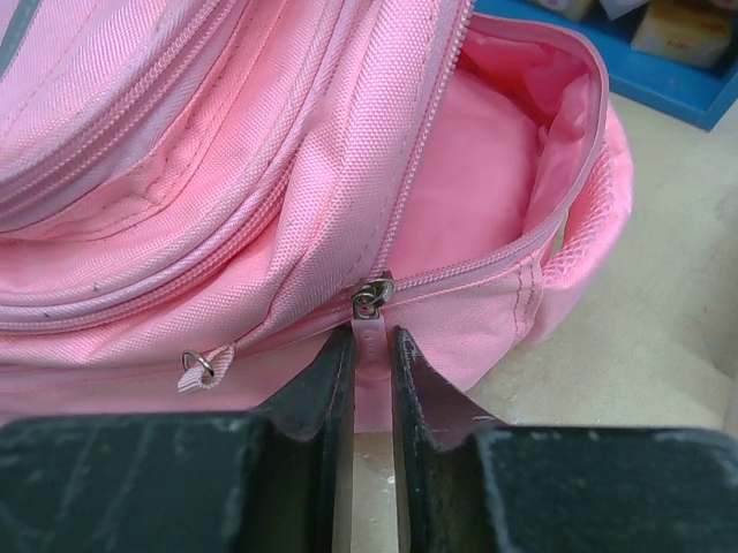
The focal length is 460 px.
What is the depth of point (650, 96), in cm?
36.7
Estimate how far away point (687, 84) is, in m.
0.371
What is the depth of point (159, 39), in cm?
10.2
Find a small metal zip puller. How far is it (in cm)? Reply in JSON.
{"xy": [367, 322], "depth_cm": 12.9}
